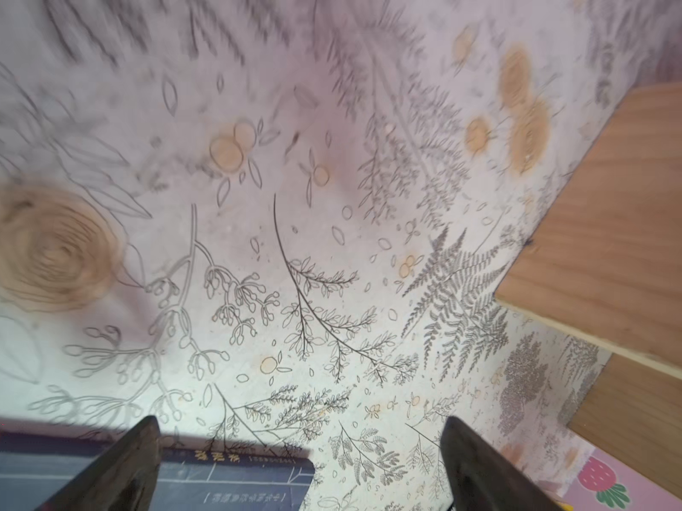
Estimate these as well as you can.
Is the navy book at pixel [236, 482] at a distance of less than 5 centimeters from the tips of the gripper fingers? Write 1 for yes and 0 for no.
0
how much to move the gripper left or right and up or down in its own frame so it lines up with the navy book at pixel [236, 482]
3.4 centimeters left, then 6.8 centimeters down
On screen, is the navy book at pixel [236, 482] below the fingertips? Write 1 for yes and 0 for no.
1
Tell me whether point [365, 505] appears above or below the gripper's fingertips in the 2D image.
below
